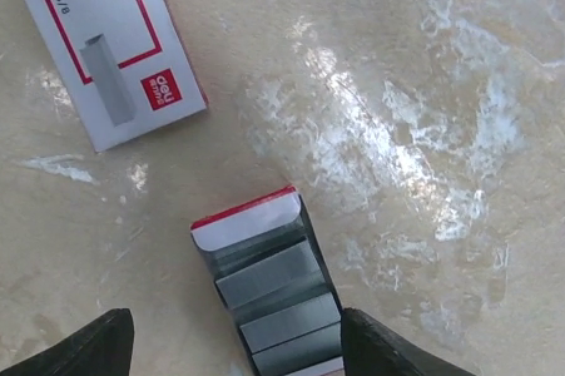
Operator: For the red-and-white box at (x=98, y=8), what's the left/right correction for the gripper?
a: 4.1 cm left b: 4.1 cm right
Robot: a
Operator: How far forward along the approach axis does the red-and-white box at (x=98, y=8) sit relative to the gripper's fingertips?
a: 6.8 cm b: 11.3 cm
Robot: a
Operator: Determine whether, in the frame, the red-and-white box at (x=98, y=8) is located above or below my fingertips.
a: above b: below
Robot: a
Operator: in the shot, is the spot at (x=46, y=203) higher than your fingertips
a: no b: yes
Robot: b
